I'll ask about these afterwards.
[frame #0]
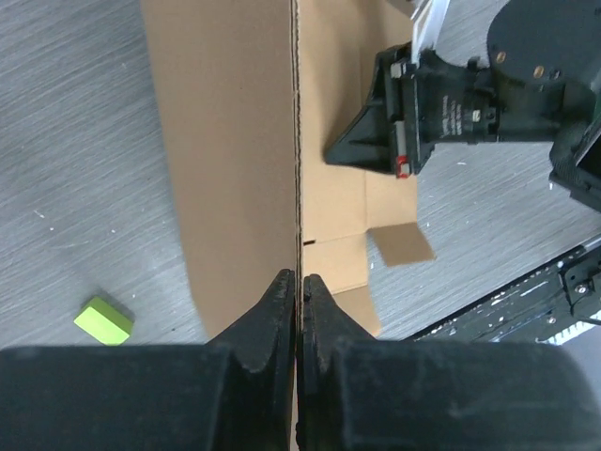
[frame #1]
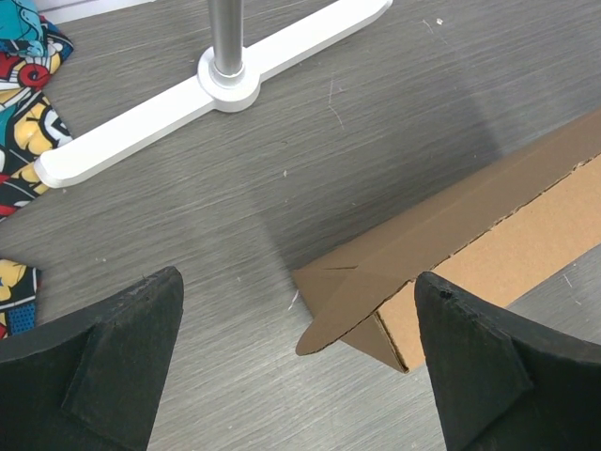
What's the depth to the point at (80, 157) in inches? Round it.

14 inches

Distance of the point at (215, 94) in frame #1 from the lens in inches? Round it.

14 inches

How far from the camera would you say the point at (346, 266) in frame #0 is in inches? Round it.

18 inches

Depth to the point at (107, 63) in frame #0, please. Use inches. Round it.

14 inches

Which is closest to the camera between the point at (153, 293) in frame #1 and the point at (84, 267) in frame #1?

the point at (153, 293) in frame #1

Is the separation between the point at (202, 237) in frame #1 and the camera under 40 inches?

yes

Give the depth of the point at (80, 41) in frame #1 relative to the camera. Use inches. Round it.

15 inches

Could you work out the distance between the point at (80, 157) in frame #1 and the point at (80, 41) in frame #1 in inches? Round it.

5 inches

